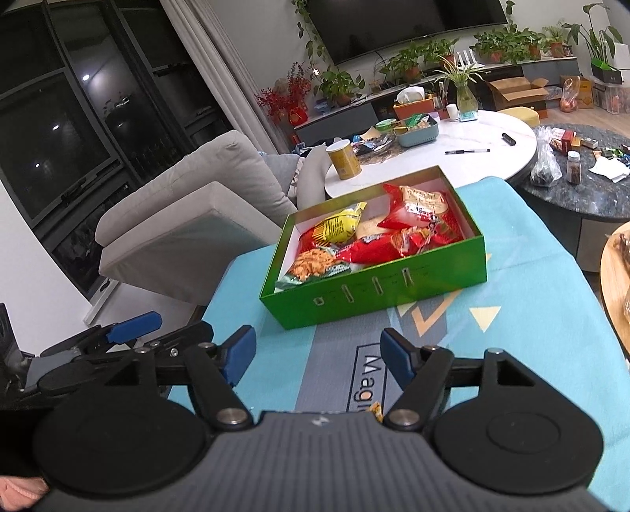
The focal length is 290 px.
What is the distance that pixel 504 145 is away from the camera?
687 mm

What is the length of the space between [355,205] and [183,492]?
462 millimetres

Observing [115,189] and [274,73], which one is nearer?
[115,189]

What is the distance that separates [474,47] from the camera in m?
1.642

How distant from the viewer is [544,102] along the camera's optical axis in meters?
1.403

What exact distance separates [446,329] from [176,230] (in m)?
0.529

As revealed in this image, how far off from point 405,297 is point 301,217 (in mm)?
252

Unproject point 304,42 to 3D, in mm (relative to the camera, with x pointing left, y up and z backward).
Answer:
(108, 1790, -1902)

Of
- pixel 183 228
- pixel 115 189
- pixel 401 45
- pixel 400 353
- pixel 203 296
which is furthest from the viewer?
pixel 401 45

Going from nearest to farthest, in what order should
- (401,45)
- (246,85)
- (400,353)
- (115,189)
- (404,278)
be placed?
(400,353) → (404,278) → (115,189) → (401,45) → (246,85)

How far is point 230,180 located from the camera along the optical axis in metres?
0.604

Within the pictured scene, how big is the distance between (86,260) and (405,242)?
4.268 feet

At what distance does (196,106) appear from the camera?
1920 mm

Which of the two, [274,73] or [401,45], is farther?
[274,73]

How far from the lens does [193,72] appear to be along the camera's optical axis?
73.34 inches

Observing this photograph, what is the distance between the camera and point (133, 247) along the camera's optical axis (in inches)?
24.38

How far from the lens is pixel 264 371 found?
1.164ft

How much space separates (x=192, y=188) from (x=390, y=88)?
81.45 inches

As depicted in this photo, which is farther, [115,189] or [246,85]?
[246,85]

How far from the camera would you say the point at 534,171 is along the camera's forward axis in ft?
1.996

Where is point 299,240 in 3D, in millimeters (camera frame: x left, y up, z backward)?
(30, 34, -483)

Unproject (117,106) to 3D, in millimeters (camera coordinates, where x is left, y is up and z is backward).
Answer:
(1181, 915, -1241)

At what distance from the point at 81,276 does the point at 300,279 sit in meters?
1.164
